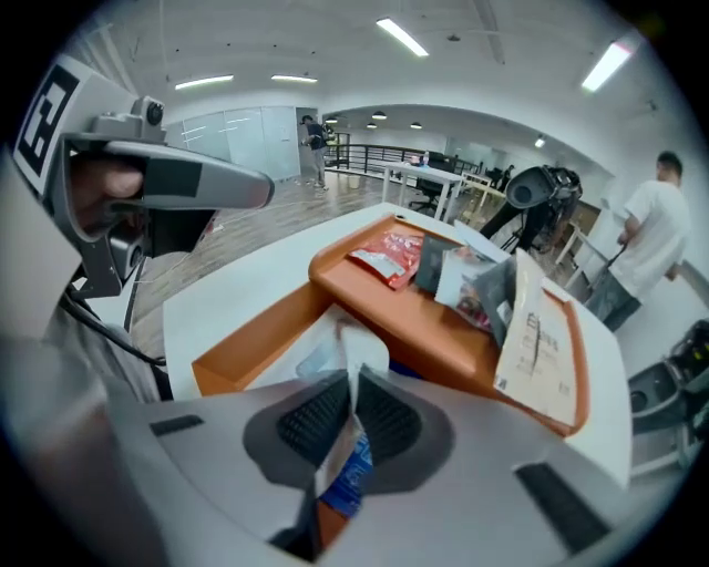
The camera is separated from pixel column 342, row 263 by 14.0 centimeters.
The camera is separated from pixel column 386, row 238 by 16.6 centimeters.
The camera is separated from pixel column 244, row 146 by 319.3 centimeters.
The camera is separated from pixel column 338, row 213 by 240.7 centimeters.
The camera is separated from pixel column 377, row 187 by 361.1 centimeters.
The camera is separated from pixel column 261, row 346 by 12.6 centimeters.
